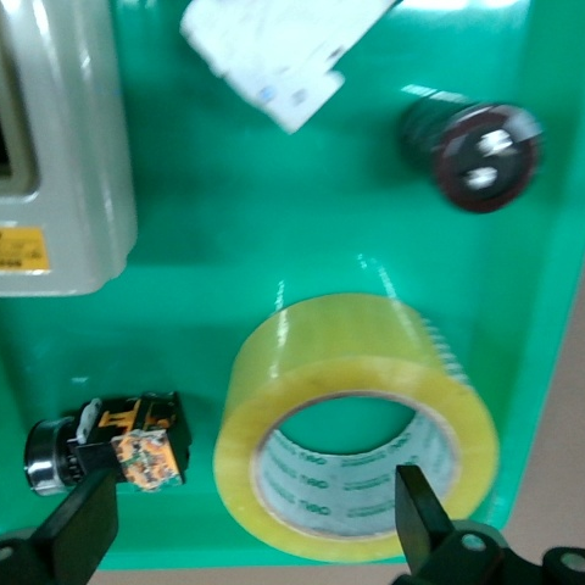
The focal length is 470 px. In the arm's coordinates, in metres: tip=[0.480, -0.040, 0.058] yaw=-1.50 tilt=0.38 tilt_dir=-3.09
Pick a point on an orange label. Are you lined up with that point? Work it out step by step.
Orange label: at (150, 461)
Going straight down, the gripper lands at: (260, 446)
Gap right in the picture ≈ -0.050 m
Gap up in the picture ≈ -0.025 m
Picture right, in the arm's axes = (cos(yaw), sin(yaw)) = (cos(-1.50), sin(-1.50)) = (0.071, -0.997)
Picture up, in the arm's axes = (-sin(yaw), cos(yaw)) = (0.997, 0.071)
Move = gap right × picture right + gap up × picture up = -0.050 × (0.071, -0.997) + (-0.025) × (0.997, 0.071) = (-0.028, 0.048) m
Target = tip + move = (0.480, -0.040) + (-0.028, 0.048) = (0.452, 0.008) m
Length of the move = √((-0.028)² + 0.048²) = 0.056 m
Lined up (within 0.02 m)? 0.056 ≥ 0.02, so no
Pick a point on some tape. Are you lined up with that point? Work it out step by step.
Tape: at (356, 428)
Going straight down, the gripper lands at: (260, 446)
Gap right in the picture ≈ 0.044 m
Gap up in the picture ≈ -0.035 m, after correcting for the viewing angle (in raw pixels, the point is above the landing spot)
Picture right, in the arm's axes = (cos(yaw), sin(yaw)) = (cos(-1.50), sin(-1.50)) = (0.071, -0.997)
Picture up, in the arm's axes = (-sin(yaw), cos(yaw)) = (0.997, 0.071)
Move = gap right × picture right + gap up × picture up = 0.044 × (0.071, -0.997) + (-0.035) × (0.997, 0.071) = (-0.032, -0.046) m
Target = tip + move = (0.480, -0.040) + (-0.032, -0.046) = (0.448, -0.086) m
Length of the move = √((-0.032)² + (-0.046)²) = 0.056 m
Lined up (within 0.02 m)? 0.056 ≥ 0.02, so no
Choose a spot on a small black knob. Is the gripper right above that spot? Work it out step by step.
Small black knob: at (485, 154)
Going straight down, the gripper lands at: (260, 446)
Gap right in the picture ≈ 0.065 m
Gap up in the picture ≈ 0.107 m
Picture right, in the arm's axes = (cos(yaw), sin(yaw)) = (cos(-1.50), sin(-1.50)) = (0.071, -0.997)
Picture up, in the arm's axes = (-sin(yaw), cos(yaw)) = (0.997, 0.071)
Move = gap right × picture right + gap up × picture up = 0.065 × (0.071, -0.997) + 0.107 × (0.997, 0.071) = (0.111, -0.057) m
Target = tip + move = (0.480, -0.040) + (0.111, -0.057) = (0.591, -0.097) m
Length of the move = √(0.111² + (-0.057)²) = 0.125 m
Lined up (within 0.02 m)? 0.125 ≥ 0.02, so no
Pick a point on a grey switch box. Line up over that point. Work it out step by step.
Grey switch box: at (1, 159)
Going straight down, the gripper lands at: (260, 446)
Gap right in the picture ≈ -0.065 m
Gap up in the picture ≈ 0.108 m
Picture right, in the arm's axes = (cos(yaw), sin(yaw)) = (cos(-1.50), sin(-1.50)) = (0.071, -0.997)
Picture up, in the arm's axes = (-sin(yaw), cos(yaw)) = (0.997, 0.071)
Move = gap right × picture right + gap up × picture up = -0.065 × (0.071, -0.997) + 0.108 × (0.997, 0.071) = (0.103, 0.072) m
Target = tip + move = (0.480, -0.040) + (0.103, 0.072) = (0.583, 0.032) m
Length of the move = √(0.103² + 0.072²) = 0.126 m
Lined up before the move (within 0.02 m)? 0.126 ≥ 0.02, so no
